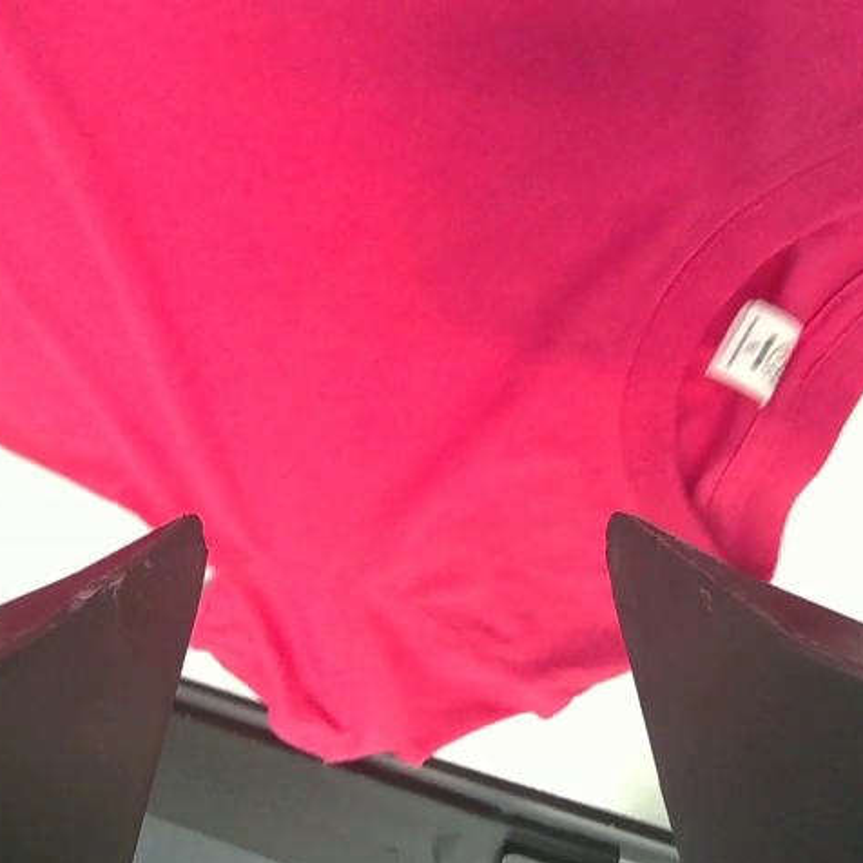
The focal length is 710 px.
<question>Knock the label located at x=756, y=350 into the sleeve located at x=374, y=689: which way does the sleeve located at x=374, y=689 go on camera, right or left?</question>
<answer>left</answer>
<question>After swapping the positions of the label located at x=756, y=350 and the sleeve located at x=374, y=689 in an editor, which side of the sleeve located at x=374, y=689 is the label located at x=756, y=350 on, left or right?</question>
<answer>left</answer>
